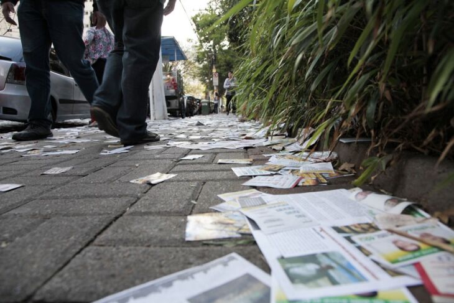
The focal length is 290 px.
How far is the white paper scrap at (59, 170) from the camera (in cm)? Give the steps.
Edge pixels: (41, 174), (73, 167)
Actual span ≈ 18.6 cm
Span in pixels = √((73 - 41)² + (174 - 167)²) = 33 px
Distance = focal length × actual span / span in pixels = 290 × 18.6 / 33 = 163.5 cm
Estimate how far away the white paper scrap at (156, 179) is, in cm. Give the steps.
Edge pixels: (129, 181), (176, 174)
Actual span ≈ 22.6 cm
Span in pixels = √((176 - 129)² + (181 - 174)²) = 48 px
Distance = focal length × actual span / span in pixels = 290 × 22.6 / 48 = 136.5 cm
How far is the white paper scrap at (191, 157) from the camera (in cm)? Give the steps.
Edge pixels: (180, 158), (203, 156)
Actual span ≈ 15.5 cm
Span in pixels = √((203 - 180)² + (158 - 156)²) = 23 px
Distance = focal length × actual span / span in pixels = 290 × 15.5 / 23 = 195.4 cm
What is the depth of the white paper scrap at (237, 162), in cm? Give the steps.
Edge pixels: (217, 162), (252, 161)
Actual span ≈ 21.2 cm
Span in pixels = √((252 - 217)² + (162 - 161)²) = 35 px
Distance = focal length × actual span / span in pixels = 290 × 21.2 / 35 = 175.7 cm
